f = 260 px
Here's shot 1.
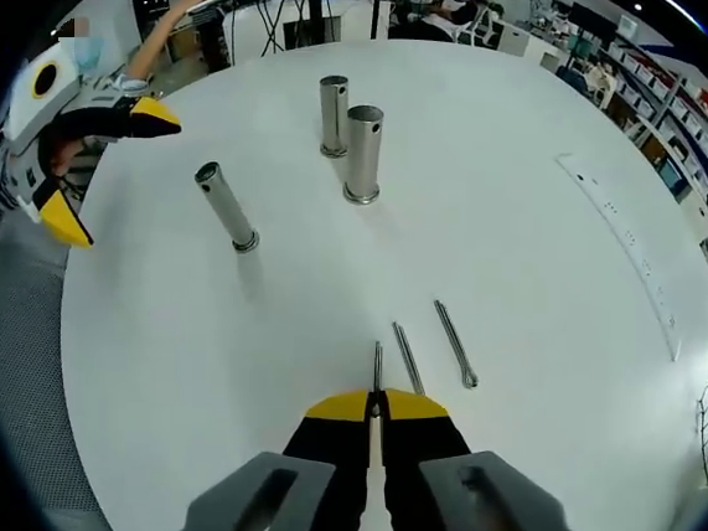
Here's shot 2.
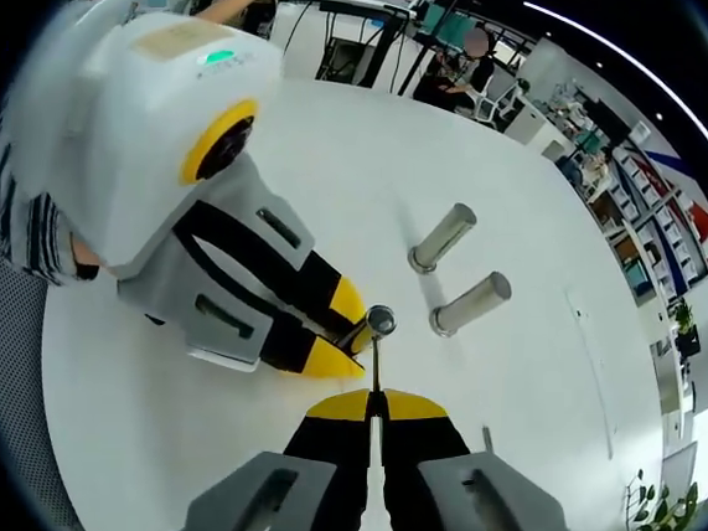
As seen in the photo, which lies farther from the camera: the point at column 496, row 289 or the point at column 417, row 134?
The more distant is the point at column 417, row 134.

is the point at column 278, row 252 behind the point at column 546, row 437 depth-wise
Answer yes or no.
no

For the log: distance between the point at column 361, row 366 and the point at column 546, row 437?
21.0cm or so.

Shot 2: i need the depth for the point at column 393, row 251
Approximately 21.4cm.

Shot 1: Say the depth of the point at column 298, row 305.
Somewhere near 14.7cm.

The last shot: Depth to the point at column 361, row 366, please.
Approximately 14.1cm.

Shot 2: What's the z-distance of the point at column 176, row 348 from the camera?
Somewhere near 12.4cm.

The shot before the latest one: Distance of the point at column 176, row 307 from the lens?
That's 14.5cm.

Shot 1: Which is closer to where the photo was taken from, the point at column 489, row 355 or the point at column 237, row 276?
The point at column 489, row 355 is in front.

